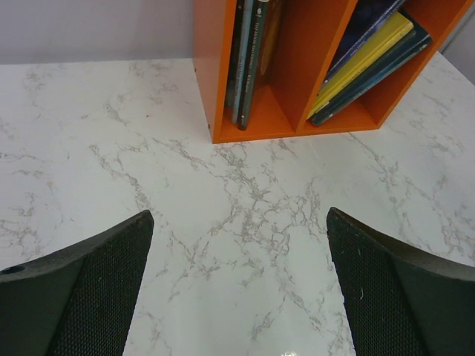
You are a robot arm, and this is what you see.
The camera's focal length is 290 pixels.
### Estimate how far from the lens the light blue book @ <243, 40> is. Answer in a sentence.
The light blue book @ <243, 40> has a depth from the camera of 39 centimetres.

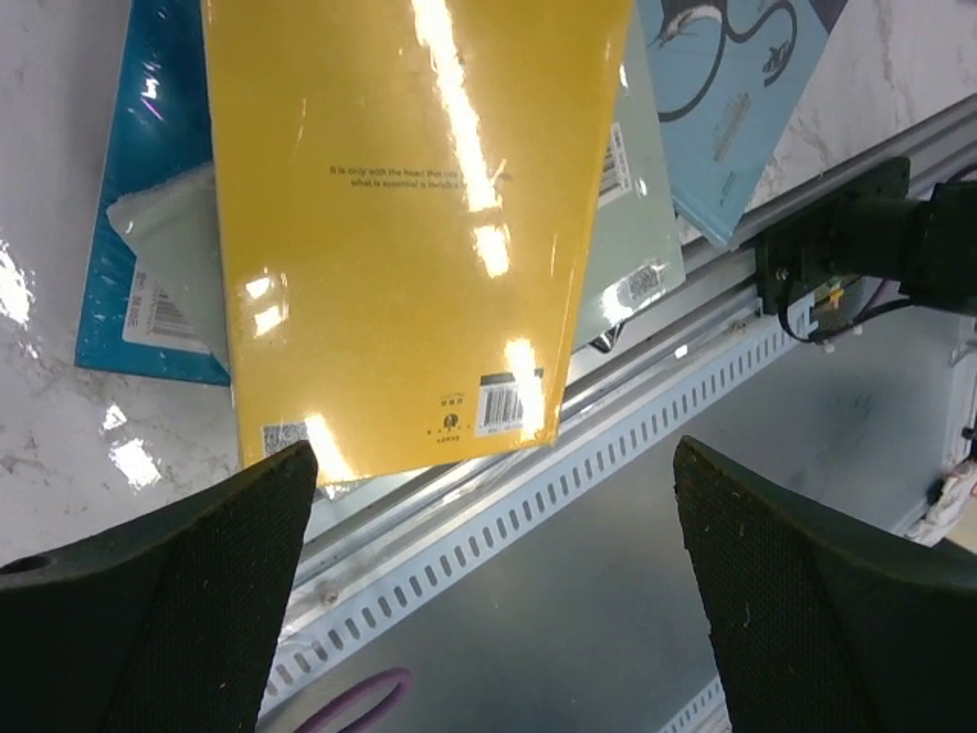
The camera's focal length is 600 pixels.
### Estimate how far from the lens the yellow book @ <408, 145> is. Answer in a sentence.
The yellow book @ <408, 145> has a depth from the camera of 21 centimetres.

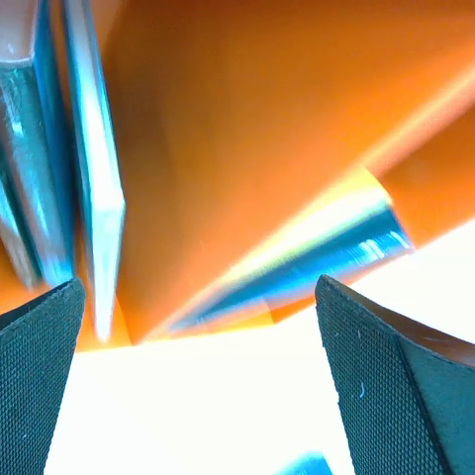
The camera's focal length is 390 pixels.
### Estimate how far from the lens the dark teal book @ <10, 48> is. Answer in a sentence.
The dark teal book @ <10, 48> has a depth from the camera of 15 centimetres.

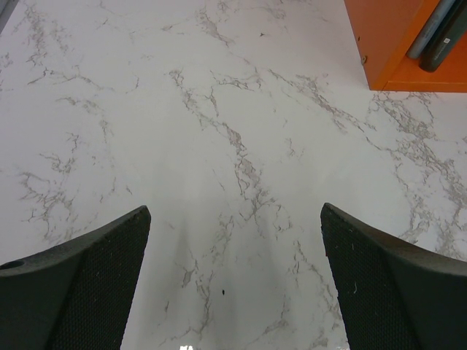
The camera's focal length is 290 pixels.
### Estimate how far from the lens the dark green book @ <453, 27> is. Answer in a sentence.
The dark green book @ <453, 27> has a depth from the camera of 24 centimetres.

